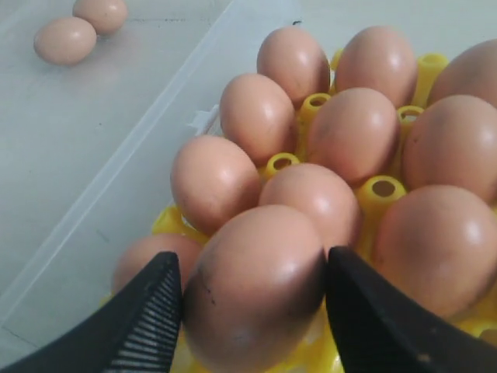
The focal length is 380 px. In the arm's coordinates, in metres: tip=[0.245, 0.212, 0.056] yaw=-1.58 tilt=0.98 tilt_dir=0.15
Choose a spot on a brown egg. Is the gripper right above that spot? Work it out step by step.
Brown egg: at (248, 311)
Going straight down, the gripper lands at: (252, 279)
Error right in the picture: about 0.001 m
Error up in the picture: about -0.014 m
Picture right, in the arm's axes = (cos(yaw), sin(yaw)) = (cos(-1.58), sin(-1.58)) = (-0.009, -1.000)
Picture up, in the arm's axes = (-sin(yaw), cos(yaw)) = (1.000, -0.009)
Move = error right * picture right + error up * picture up = 0.001 * (-0.009, -1.000) + (-0.014) * (1.000, -0.009) = (-0.014, -0.001) m
Goal = tip + move = (0.245, 0.212) + (-0.014, -0.001) = (0.231, 0.211) m
Length of the move = sqrt((-0.014)^2 + (-0.001)^2) = 0.014 m
Lined up (within 0.02 m)? 0.014 < 0.02, so yes
